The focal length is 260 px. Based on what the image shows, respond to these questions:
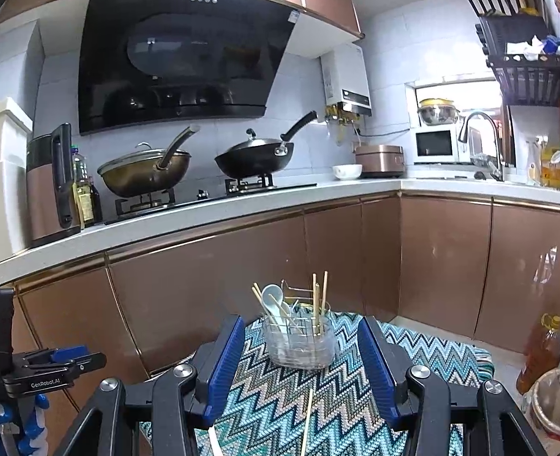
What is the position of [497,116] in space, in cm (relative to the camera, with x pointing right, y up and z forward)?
(127.1, 72.5, 104.1)

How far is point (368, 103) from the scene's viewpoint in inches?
63.15

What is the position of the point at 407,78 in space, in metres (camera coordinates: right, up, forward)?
(0.864, 1.092, 1.456)

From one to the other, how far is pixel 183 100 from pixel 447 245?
4.321 feet

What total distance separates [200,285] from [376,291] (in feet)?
2.657

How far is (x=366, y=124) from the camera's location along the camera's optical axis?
5.823 feet

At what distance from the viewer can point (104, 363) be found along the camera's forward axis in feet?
0.717

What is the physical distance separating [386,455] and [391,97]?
6.460ft

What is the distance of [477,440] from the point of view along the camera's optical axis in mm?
40

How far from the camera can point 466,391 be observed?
59mm

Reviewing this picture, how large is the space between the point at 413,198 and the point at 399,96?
95.6 cm

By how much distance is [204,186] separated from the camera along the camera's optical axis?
3.882 feet

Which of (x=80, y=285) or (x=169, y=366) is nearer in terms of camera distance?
(x=80, y=285)

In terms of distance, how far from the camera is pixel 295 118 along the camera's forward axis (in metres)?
1.454

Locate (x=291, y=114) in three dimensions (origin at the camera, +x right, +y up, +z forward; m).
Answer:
(0.058, 0.671, 1.436)

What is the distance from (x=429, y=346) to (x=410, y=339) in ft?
0.176

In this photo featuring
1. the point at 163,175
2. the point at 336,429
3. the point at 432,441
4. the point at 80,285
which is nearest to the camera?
the point at 432,441

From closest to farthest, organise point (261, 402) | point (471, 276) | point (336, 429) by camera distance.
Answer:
1. point (336, 429)
2. point (261, 402)
3. point (471, 276)

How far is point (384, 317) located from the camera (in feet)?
3.850

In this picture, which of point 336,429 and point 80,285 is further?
point 80,285

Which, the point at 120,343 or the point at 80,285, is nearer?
the point at 80,285

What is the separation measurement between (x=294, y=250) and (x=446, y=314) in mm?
855

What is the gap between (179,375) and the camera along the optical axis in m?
0.075
